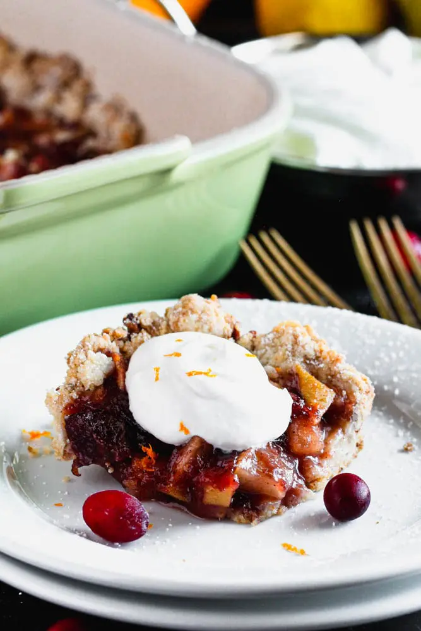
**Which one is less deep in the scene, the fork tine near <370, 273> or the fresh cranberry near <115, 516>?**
the fresh cranberry

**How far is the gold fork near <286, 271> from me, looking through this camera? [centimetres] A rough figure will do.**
53 centimetres

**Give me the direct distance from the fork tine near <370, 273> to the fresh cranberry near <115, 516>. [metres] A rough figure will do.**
0.19 metres

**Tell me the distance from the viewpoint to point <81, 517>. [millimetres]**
383 millimetres

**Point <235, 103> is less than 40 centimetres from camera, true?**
no

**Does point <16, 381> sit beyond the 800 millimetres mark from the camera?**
no

